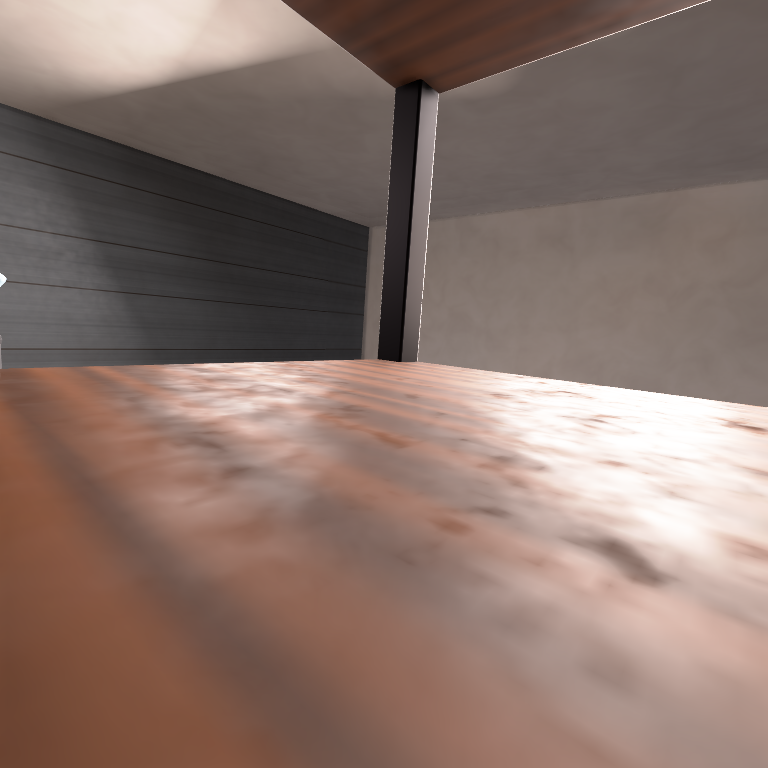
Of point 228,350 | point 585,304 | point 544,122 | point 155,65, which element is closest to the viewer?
point 155,65

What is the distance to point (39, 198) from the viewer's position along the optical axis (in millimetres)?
3495

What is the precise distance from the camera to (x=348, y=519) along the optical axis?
13.3 cm

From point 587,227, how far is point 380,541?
532.5 cm

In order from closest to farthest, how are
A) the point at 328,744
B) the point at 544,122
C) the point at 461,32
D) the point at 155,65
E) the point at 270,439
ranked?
the point at 328,744 < the point at 270,439 < the point at 461,32 < the point at 155,65 < the point at 544,122

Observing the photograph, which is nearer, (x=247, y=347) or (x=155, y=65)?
(x=155, y=65)

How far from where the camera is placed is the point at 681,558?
0.123 meters

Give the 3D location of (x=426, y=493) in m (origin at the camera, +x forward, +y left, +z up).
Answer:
(0.158, -0.016, -0.041)

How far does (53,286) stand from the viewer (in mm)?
3647

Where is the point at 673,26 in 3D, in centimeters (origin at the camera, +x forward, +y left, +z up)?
(199.2, -137.4, 169.6)

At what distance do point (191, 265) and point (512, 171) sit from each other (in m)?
3.397

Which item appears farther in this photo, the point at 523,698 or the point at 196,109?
the point at 196,109

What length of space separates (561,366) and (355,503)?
5179 mm

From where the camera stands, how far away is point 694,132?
2.960 metres

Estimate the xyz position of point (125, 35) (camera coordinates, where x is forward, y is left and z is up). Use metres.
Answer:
(2.336, 1.438, 1.939)

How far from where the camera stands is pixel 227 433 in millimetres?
220

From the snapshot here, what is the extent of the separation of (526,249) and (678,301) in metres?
1.705

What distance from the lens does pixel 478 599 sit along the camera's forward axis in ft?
0.320

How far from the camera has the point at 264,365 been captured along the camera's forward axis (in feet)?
1.790

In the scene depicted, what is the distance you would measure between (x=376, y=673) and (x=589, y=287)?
17.134 feet

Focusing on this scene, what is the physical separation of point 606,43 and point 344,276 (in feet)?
14.664

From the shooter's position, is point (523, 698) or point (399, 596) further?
point (399, 596)

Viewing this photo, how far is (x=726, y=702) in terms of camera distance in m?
0.074
